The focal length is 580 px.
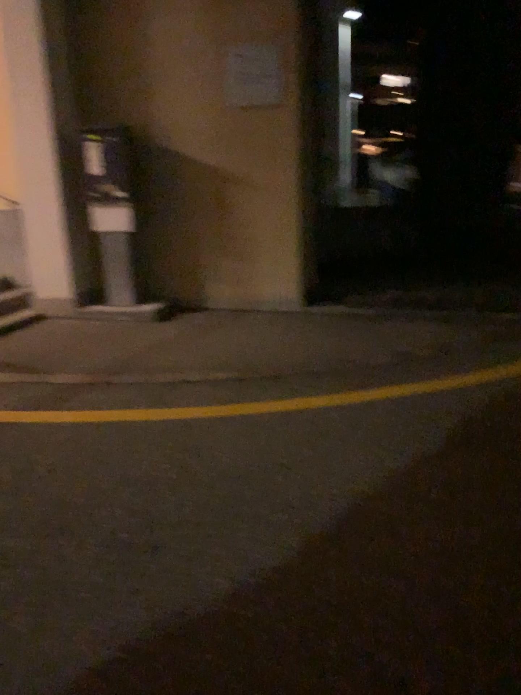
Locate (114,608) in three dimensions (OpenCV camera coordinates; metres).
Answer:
(-0.50, 0.92, 1.99)

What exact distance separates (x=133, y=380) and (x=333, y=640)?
2544 mm

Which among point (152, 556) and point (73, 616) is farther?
point (152, 556)

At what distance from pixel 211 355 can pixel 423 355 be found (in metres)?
1.64

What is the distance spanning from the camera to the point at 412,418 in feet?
11.3

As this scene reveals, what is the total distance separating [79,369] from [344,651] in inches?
117

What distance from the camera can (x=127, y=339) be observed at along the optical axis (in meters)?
4.87

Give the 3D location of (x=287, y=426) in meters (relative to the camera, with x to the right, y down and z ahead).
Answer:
(0.16, 0.50, 3.37)

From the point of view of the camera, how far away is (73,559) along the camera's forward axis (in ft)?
7.33

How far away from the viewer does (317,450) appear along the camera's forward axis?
10.1ft

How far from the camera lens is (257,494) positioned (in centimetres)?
267

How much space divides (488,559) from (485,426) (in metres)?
1.24

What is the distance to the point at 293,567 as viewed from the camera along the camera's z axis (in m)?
2.19

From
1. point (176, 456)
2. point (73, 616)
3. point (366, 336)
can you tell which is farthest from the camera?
point (366, 336)

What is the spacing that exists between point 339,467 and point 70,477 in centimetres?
132

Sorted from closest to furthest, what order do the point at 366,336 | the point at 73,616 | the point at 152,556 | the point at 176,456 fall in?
the point at 73,616
the point at 152,556
the point at 176,456
the point at 366,336

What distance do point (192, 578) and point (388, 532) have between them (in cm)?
83

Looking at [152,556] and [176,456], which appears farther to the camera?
[176,456]

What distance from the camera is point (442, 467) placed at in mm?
2906

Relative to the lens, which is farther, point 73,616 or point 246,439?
point 246,439

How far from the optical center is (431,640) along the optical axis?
6.07ft

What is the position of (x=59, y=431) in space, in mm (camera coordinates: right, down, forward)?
(-1133, 521, 3285)

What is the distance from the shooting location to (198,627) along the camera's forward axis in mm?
1908
